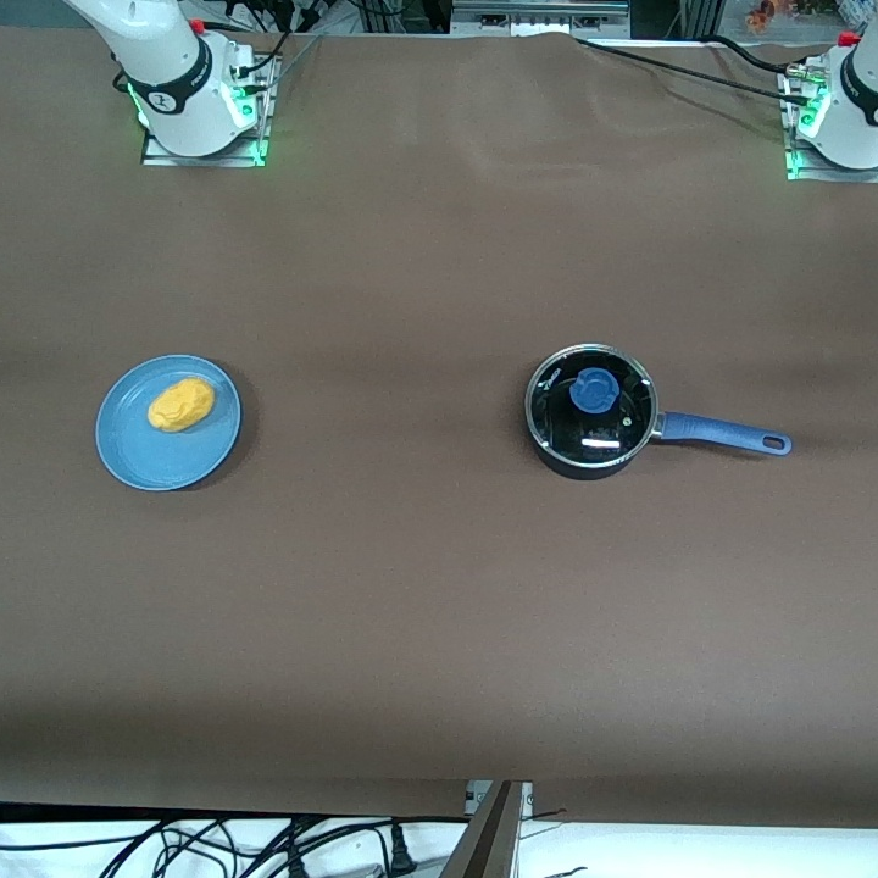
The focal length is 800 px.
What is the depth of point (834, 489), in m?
1.09
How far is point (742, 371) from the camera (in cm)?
114.5
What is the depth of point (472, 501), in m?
1.08
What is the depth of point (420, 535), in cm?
106.5
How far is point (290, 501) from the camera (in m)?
1.08
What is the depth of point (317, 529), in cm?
106.6
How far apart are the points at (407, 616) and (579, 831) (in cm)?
33.3
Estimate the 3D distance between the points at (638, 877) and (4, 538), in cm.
92.6
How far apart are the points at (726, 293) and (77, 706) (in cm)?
104.0
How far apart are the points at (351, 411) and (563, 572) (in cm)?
37.3
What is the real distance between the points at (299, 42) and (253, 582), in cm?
89.7
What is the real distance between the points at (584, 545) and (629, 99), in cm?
72.7
